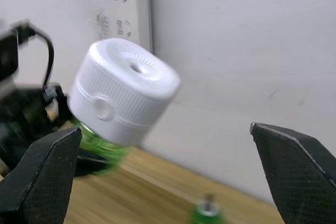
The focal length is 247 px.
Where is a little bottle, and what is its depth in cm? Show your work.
Position in the image: (207, 221)
Edge pixels: (190, 218), (223, 218)
Size in pixels = 223 - 190 = 33 px
True size ≈ 4.3 cm
Distance from the camera = focal length · true size / size in pixels = 247 · 4.3 / 33 = 32.2 cm
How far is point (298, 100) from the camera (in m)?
0.258
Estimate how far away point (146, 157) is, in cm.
43.9
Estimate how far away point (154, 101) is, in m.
0.124
